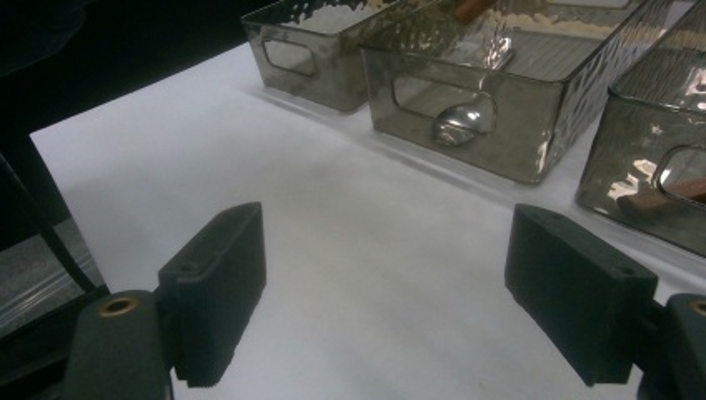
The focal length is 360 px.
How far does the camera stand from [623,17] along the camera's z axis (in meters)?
0.36

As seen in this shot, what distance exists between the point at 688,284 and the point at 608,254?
162 mm

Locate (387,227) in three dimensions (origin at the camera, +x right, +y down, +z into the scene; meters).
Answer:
(0.023, 0.018, 0.241)

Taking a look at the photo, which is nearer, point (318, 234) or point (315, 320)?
point (315, 320)

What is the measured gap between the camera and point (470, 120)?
280mm

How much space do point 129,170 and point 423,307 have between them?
305mm

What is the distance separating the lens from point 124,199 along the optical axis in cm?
31.2

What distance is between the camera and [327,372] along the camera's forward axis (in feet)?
0.59

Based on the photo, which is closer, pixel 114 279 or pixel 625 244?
pixel 625 244

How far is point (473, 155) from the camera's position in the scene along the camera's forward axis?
0.26 m

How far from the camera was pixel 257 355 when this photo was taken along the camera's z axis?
0.625 feet

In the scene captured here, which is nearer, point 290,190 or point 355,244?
point 355,244

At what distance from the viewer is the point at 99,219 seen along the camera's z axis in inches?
11.68

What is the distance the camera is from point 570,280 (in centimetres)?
7.7

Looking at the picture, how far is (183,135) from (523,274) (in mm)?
367

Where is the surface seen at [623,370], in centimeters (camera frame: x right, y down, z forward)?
(5.3, 3.3, 7.0)

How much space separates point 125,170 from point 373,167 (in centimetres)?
24.1

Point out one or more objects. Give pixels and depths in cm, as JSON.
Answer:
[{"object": "spoon", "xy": [457, 125], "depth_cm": 25.7}]
